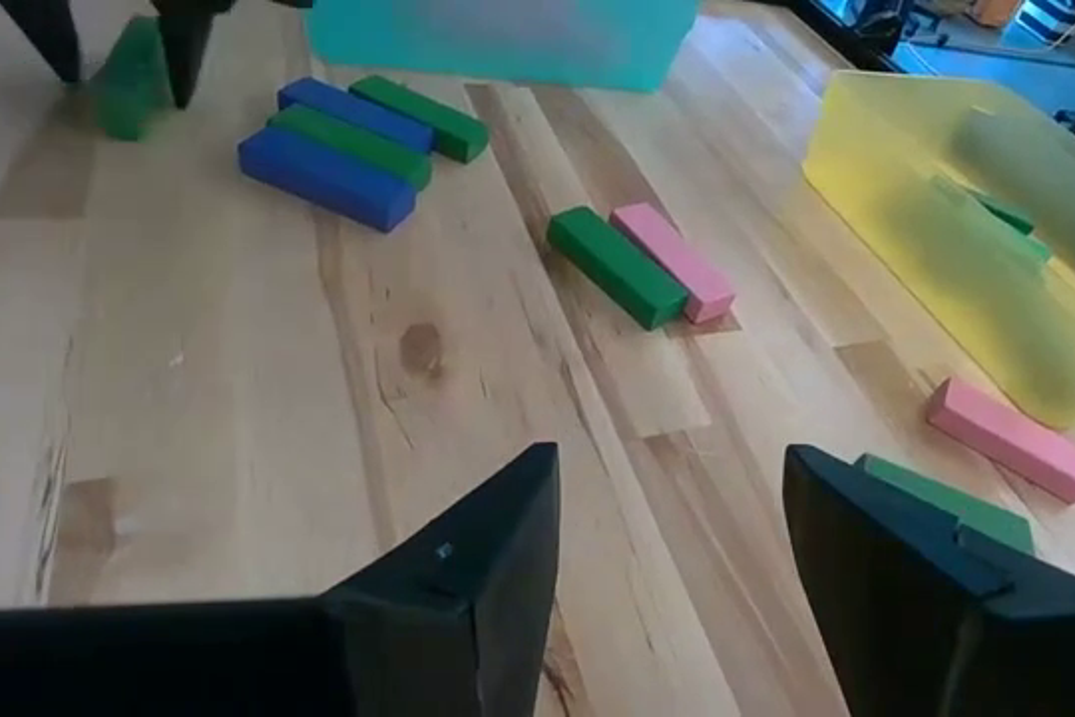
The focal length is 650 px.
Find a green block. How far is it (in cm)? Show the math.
Location: (590, 241)
Opposite edges: (559, 214), (674, 316)
Apparent size = √((674 - 559)² + (316 - 214)²) = 154 px
Physical size ≈ 7.7 cm
Depth = focal length × physical size / apparent size = 650 × 7.7 / 154 = 32.5 cm
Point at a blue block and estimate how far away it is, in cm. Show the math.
Location: (357, 190)
Opposite edges: (242, 142), (409, 212)
Apparent size = √((409 - 242)² + (212 - 142)²) = 181 px
Physical size ≈ 8.0 cm
Depth = focal length × physical size / apparent size = 650 × 8.0 / 181 = 28.7 cm
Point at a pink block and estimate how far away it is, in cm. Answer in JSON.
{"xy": [636, 218], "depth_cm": 33.6}
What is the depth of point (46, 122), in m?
0.289
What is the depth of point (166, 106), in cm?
31.8
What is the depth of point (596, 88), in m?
0.454
